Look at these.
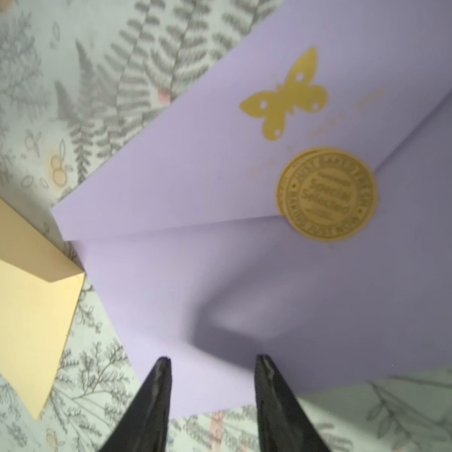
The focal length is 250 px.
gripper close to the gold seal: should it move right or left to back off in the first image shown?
left
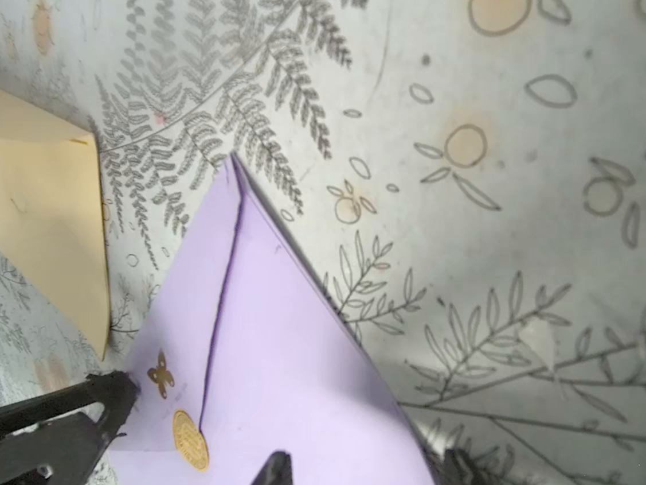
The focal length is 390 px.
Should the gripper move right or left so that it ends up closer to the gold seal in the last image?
left
